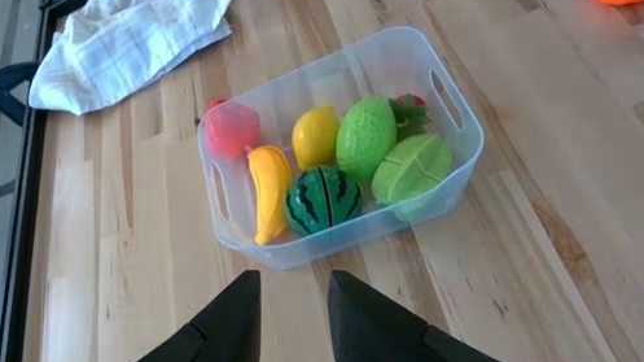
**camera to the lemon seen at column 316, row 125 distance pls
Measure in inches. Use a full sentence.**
The camera sees the lemon seen at column 316, row 125 at a depth of 14.1 in.

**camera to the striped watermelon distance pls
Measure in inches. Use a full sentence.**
From where the picture was taken, the striped watermelon is about 12.8 in away.

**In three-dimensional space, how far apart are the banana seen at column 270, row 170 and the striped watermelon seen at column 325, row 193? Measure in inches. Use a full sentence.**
The 3D distance between the banana seen at column 270, row 170 and the striped watermelon seen at column 325, row 193 comes to 2.3 in.

